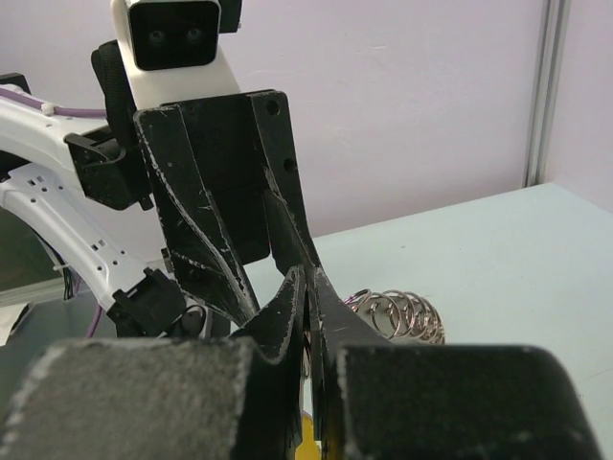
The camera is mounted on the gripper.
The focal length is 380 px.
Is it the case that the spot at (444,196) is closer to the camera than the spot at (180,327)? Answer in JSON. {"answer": false}
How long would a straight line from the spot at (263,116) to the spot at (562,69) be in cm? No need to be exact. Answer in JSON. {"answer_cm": 76}
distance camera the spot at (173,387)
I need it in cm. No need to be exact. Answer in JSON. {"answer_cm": 3}
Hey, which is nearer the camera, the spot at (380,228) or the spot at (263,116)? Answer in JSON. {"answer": "spot at (263,116)"}
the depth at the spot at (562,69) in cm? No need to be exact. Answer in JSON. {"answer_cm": 71}
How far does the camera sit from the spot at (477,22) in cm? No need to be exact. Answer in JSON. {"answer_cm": 68}
